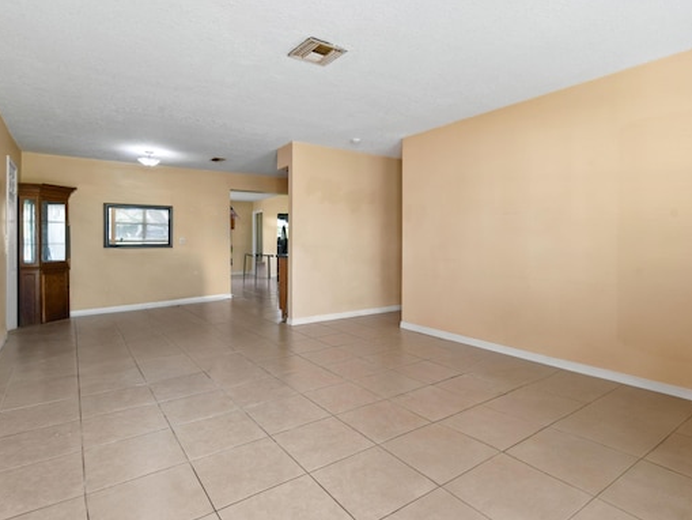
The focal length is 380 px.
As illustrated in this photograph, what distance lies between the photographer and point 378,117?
442 centimetres

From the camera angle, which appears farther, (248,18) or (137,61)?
(137,61)

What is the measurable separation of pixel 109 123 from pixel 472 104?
4.14m

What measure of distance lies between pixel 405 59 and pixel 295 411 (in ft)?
9.17

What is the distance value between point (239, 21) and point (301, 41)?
0.44 metres

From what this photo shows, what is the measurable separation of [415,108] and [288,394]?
10.3 ft

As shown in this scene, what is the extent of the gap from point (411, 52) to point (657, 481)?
305 cm

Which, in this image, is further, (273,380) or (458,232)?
(458,232)

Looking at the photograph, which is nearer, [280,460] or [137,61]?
[280,460]

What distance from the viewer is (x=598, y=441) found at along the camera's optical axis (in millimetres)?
2391

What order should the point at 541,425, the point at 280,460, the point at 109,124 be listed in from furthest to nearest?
1. the point at 109,124
2. the point at 541,425
3. the point at 280,460

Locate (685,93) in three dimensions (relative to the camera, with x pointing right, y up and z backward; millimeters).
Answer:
(2601, 1278, -2948)

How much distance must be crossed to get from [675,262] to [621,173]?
0.83m

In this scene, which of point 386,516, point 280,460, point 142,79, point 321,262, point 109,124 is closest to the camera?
point 386,516

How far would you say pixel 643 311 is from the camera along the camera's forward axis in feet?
10.4

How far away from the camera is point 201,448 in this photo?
2.30 meters

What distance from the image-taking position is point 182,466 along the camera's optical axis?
2.11 metres

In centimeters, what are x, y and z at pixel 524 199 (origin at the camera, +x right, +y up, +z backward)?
(185, 63, -400)

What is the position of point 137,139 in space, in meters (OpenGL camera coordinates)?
(-2.85, 1.65, -5.21)

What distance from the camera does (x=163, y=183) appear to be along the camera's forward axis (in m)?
7.13

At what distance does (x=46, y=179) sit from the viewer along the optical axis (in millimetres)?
6102

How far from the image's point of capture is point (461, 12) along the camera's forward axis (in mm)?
2379

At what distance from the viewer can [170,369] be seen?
12.1ft
